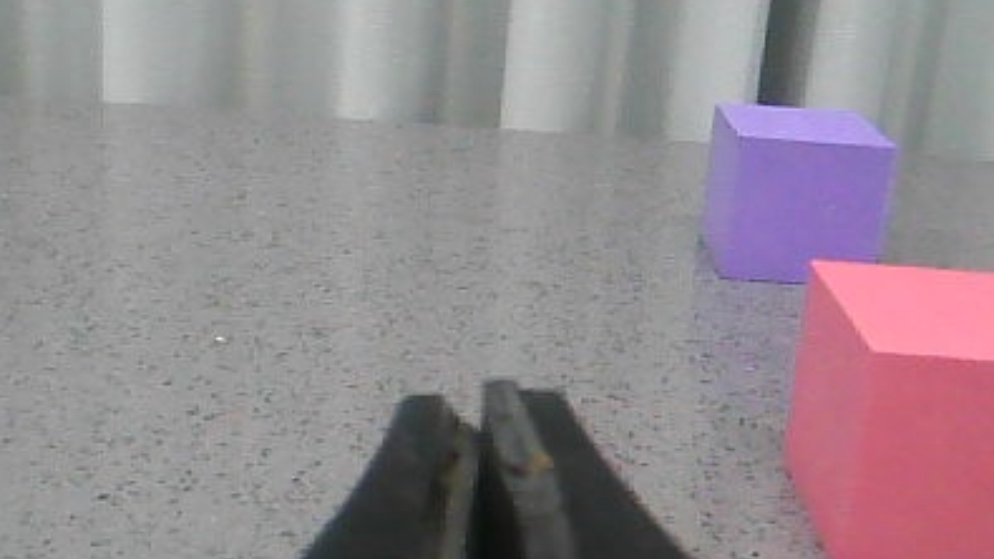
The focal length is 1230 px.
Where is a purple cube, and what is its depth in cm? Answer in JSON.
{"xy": [801, 180], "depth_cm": 47.7}
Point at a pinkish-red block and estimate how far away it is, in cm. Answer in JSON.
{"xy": [957, 401], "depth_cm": 28.4}
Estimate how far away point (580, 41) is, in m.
0.711
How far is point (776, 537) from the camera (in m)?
0.313
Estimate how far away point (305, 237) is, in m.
0.505
